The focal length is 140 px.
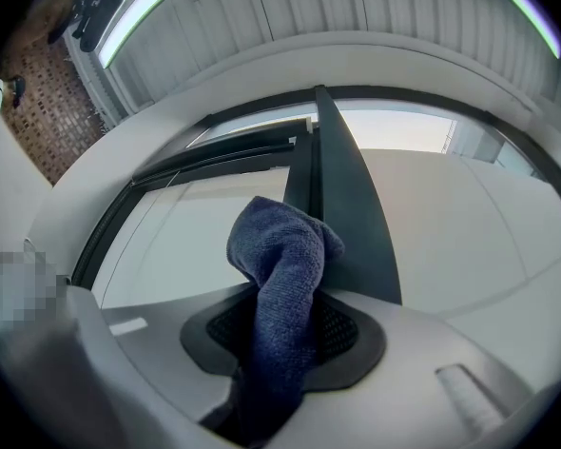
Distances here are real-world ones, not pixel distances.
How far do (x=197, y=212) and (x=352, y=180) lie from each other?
363 mm

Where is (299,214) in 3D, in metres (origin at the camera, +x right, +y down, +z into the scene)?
(0.014, -0.007, 0.104)

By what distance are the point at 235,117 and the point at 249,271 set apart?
1.293 metres

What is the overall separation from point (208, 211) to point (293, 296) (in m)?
0.330

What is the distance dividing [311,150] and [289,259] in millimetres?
210

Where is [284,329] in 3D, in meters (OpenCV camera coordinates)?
(0.002, 0.060, 0.072)

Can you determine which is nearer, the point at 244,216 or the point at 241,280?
the point at 244,216

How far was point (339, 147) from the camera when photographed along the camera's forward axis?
0.198m

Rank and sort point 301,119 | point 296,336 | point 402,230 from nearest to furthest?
point 296,336 < point 402,230 < point 301,119

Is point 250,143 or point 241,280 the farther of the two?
point 250,143

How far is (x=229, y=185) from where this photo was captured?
14.96 inches

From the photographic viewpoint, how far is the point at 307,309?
79mm

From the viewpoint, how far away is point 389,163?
28.2 cm

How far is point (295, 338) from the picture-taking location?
7.3 centimetres

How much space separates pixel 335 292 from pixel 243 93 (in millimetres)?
1297

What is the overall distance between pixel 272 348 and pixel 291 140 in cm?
32.8

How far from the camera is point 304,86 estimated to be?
2.392 feet

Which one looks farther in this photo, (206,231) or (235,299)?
(206,231)

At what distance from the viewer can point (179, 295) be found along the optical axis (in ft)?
0.746

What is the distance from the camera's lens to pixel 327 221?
13.4 cm

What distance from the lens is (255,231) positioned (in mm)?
103

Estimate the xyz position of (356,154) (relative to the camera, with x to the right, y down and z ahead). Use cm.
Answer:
(11.1, -10.2, 18.1)

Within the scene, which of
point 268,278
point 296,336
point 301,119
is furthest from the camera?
point 301,119
